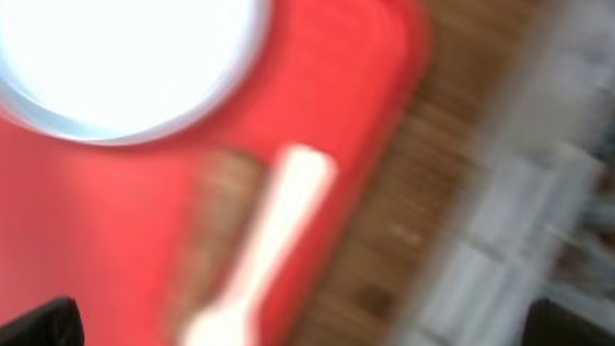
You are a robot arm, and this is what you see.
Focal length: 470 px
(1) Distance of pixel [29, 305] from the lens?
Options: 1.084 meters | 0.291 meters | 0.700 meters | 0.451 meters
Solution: 0.291 meters
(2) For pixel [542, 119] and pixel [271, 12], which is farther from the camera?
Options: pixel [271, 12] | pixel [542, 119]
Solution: pixel [271, 12]
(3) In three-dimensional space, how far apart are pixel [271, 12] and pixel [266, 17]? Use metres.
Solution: 0.005 meters
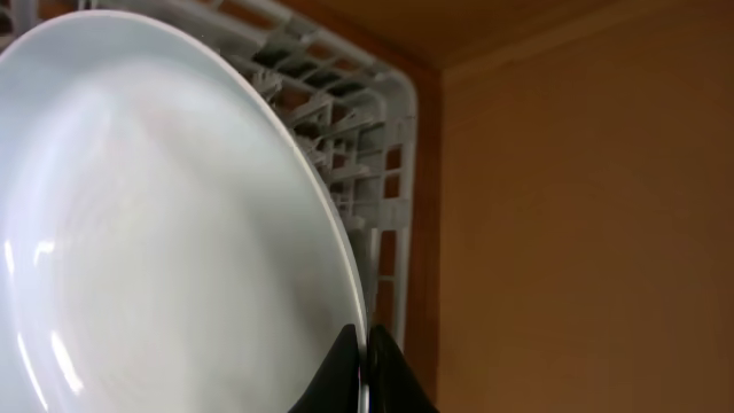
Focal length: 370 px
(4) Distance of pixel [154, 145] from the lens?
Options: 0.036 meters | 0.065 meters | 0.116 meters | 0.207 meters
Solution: 0.116 meters
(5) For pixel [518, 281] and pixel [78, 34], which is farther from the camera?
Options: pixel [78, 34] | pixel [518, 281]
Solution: pixel [518, 281]
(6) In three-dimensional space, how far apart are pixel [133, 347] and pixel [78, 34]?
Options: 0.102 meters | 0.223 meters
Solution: 0.102 meters
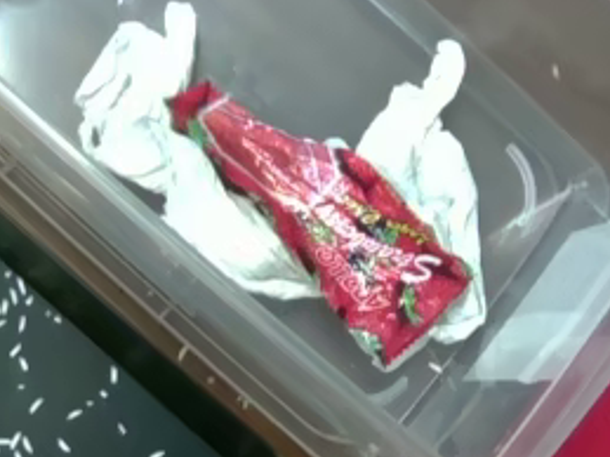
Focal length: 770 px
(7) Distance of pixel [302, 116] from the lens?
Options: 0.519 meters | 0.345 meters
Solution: 0.345 meters
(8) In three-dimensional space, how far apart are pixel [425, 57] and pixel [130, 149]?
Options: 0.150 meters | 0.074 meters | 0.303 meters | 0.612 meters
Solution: 0.150 meters
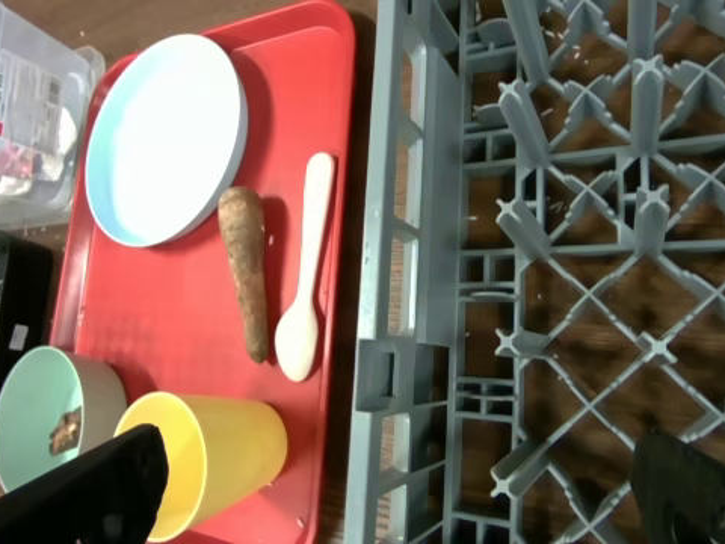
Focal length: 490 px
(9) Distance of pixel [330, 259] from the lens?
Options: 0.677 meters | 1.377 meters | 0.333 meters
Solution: 0.333 meters
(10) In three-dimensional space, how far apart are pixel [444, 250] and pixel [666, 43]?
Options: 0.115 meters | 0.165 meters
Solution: 0.165 meters
